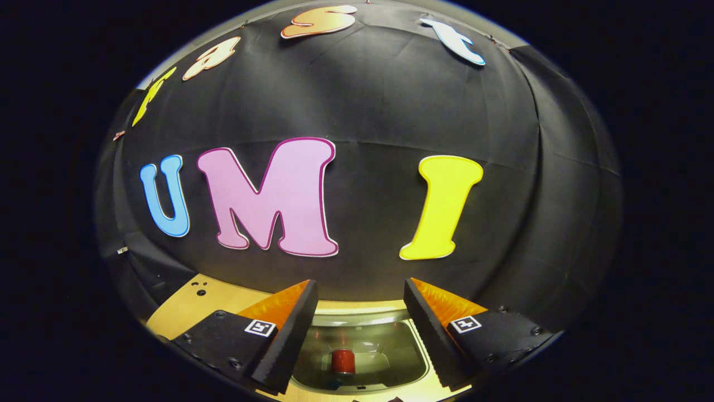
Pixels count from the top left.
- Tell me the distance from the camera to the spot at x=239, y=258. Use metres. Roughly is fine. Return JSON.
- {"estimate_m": 0.44}
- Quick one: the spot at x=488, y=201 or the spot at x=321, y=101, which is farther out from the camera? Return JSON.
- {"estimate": "spot at x=488, y=201"}
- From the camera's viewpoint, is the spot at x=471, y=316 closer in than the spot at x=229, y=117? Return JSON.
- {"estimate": true}
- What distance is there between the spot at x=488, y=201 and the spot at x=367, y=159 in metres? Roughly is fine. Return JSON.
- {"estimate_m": 0.32}
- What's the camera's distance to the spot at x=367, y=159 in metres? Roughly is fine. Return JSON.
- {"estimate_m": 0.33}
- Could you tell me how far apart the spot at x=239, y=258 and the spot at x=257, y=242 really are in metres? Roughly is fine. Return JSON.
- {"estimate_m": 0.14}
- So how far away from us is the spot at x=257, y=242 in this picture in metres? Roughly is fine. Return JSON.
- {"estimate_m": 0.40}
